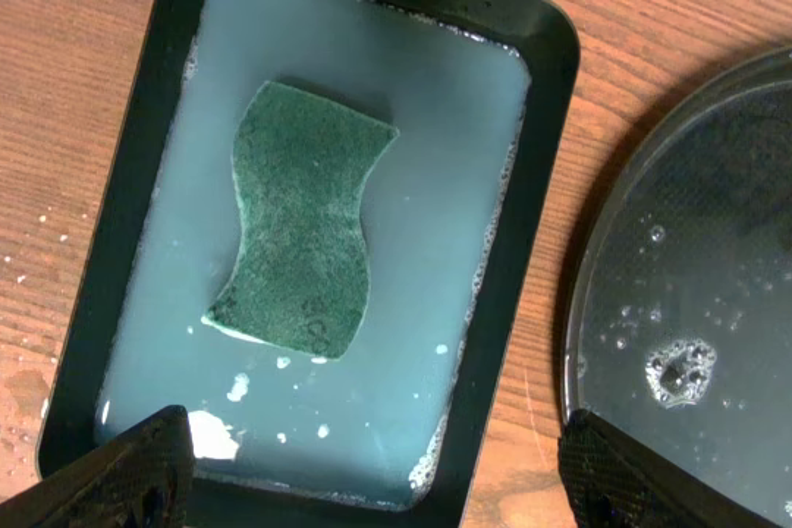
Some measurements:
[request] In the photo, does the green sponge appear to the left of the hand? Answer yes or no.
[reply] yes
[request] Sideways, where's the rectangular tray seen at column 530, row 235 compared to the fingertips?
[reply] 74mm to the right
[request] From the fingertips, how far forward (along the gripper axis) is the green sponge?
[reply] 143mm
